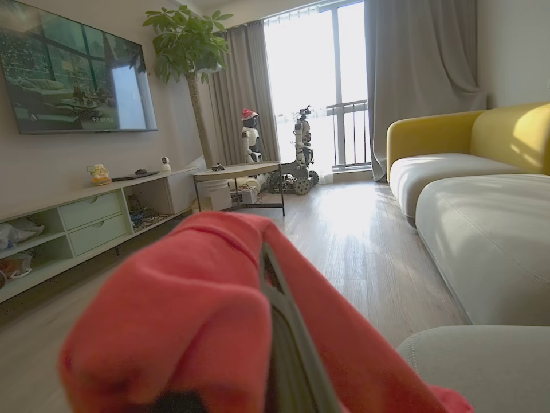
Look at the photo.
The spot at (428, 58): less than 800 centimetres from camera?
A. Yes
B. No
A
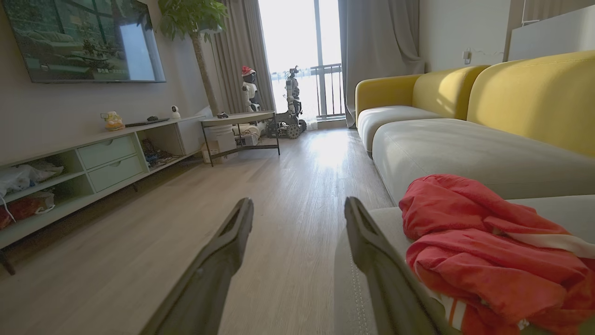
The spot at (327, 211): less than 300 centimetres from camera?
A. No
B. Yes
B
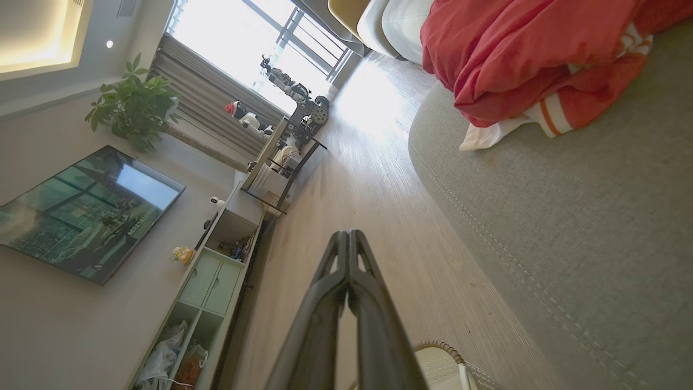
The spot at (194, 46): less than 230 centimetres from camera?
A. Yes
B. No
B
